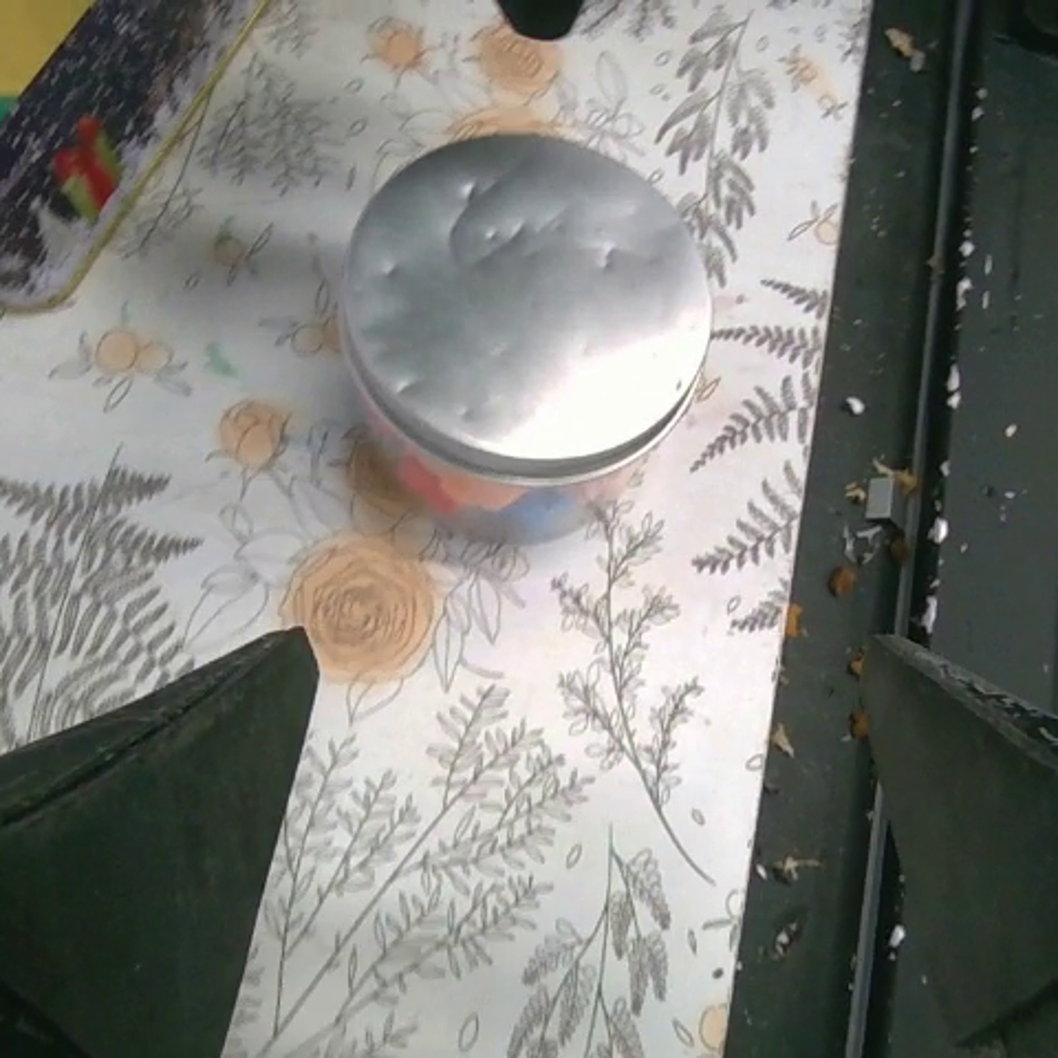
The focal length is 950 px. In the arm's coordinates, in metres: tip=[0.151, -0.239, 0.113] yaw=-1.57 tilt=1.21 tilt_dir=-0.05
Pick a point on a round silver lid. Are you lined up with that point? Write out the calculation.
Round silver lid: at (527, 298)
Spot straight below the gripper: (530, 739)
Offset right in the image ≈ -0.007 m
Offset up in the image ≈ 0.088 m
Image right, in the arm's axes = (cos(yaw), sin(yaw)) = (cos(-1.57), sin(-1.57)) = (0.001, -1.000)
Image up, in the arm's axes = (-sin(yaw), cos(yaw)) = (1.000, 0.001)
Move = offset right × image right + offset up × image up = -0.007 × (0.001, -1.000) + 0.088 × (1.000, 0.001) = (0.088, 0.007) m
New position = tip + move = (0.151, -0.239) + (0.088, 0.007) = (0.239, -0.232) m
Length of the move = √(0.088² + 0.007²) = 0.088 m
Lined up (within 0.02 m)? 0.088 ≥ 0.02, so no
